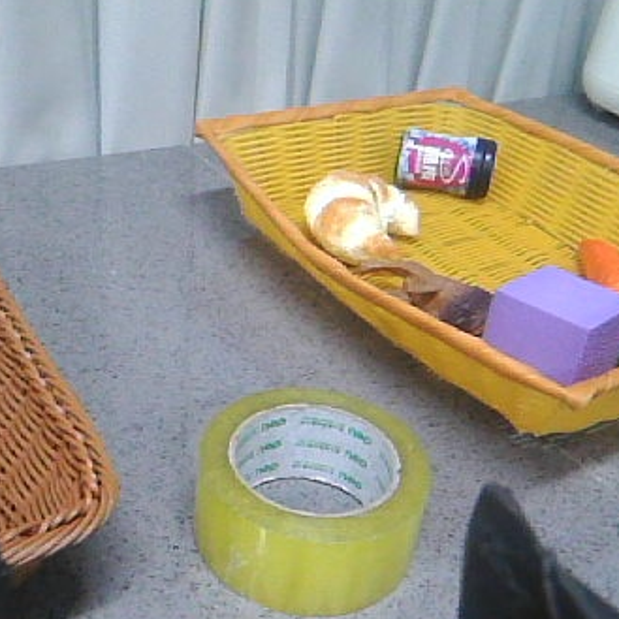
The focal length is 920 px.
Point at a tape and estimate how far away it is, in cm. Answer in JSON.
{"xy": [303, 559], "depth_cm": 39.9}
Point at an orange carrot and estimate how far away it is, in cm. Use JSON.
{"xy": [604, 266], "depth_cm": 64.9}
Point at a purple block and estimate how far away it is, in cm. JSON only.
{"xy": [559, 322], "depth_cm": 50.2}
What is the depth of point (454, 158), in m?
0.755
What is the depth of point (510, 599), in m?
0.101
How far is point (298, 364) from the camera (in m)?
0.581
